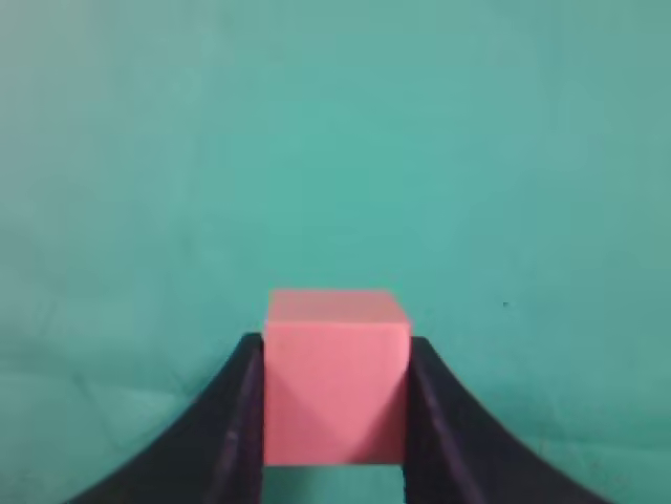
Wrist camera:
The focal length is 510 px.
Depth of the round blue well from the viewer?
Not visible

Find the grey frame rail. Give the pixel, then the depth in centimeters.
Not in view

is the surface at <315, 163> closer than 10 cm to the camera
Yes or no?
No

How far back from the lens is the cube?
About 10.5 cm

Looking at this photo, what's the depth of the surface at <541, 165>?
About 20.5 cm

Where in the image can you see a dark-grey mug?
Not found

